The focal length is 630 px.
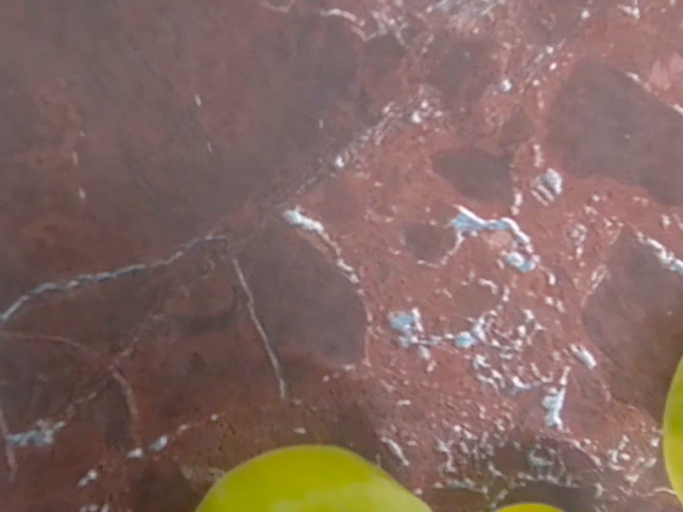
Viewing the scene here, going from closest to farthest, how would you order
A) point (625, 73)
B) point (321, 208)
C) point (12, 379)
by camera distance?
point (12, 379) → point (321, 208) → point (625, 73)

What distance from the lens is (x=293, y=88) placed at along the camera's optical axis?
111 mm

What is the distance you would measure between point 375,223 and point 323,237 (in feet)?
0.035

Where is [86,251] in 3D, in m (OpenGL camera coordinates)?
(-0.043, 0.001, -0.098)

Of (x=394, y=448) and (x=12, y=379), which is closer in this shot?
(x=12, y=379)

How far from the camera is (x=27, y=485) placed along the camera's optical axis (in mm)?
96

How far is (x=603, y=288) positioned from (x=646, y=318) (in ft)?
0.042

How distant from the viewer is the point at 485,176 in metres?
0.128

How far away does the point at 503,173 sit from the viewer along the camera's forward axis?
13.0 centimetres

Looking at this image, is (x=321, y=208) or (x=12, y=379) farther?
(x=321, y=208)

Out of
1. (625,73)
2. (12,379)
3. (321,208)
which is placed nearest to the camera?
(12,379)

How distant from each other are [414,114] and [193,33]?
1.71 inches

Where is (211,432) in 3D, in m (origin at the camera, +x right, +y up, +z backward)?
(-0.023, -0.029, -0.108)

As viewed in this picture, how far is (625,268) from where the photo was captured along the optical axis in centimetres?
14.2

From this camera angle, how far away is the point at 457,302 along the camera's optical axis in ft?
0.416

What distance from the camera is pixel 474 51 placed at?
4.95 inches

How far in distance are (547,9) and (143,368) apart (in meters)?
0.101

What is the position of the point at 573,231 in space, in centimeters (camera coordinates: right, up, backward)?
(4.5, 0.5, -13.7)

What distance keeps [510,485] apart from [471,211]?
0.052 metres

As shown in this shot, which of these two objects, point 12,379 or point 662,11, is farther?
point 662,11

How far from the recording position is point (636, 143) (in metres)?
0.142

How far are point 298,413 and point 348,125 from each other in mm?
50

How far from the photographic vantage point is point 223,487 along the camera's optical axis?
10.7 cm
